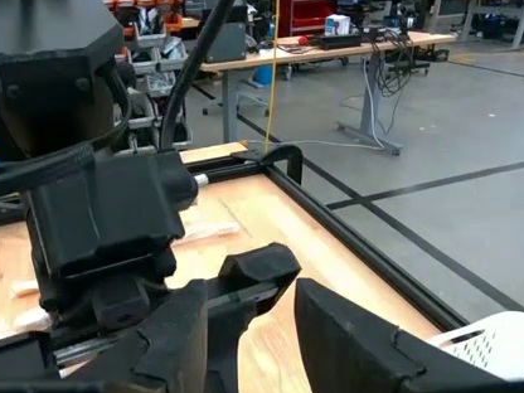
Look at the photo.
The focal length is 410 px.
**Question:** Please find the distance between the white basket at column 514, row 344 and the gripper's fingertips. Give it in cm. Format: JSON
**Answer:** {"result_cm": 36.7}

